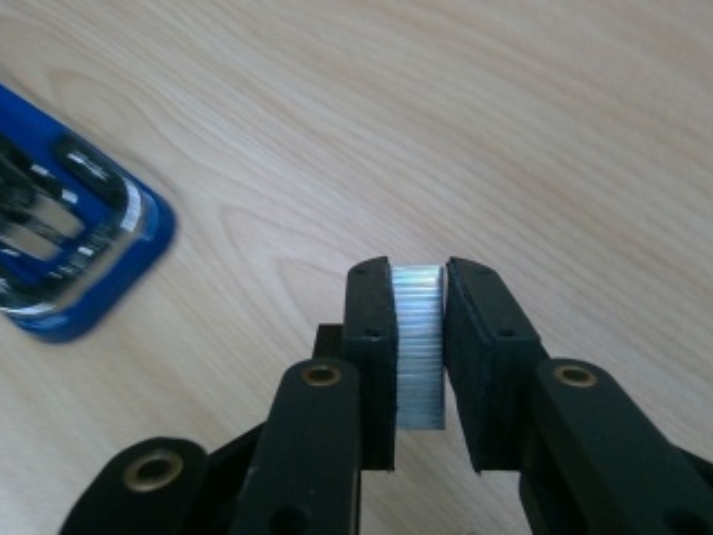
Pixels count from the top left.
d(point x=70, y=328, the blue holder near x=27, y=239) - 3.0 cm.
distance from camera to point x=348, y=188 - 16.5 cm.
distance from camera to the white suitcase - Not in this picture.
